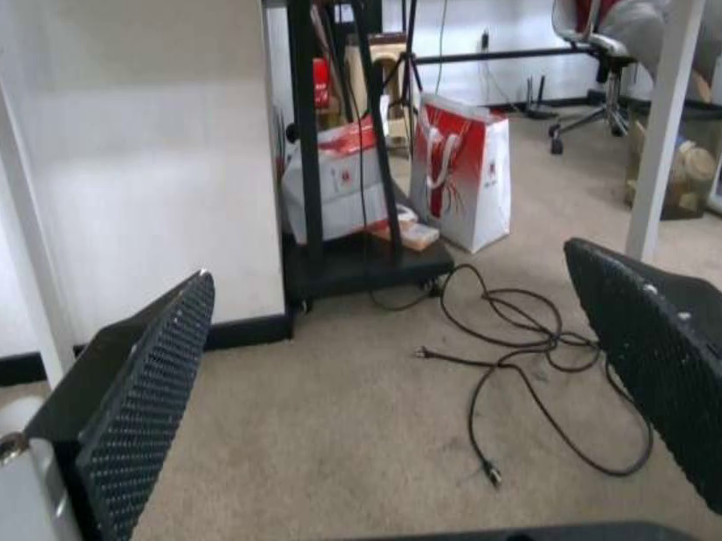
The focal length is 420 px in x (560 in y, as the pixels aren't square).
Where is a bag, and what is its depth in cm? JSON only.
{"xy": [460, 186], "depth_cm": 123.5}
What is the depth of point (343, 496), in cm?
62.0
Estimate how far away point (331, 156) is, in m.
1.047
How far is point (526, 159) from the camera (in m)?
2.057
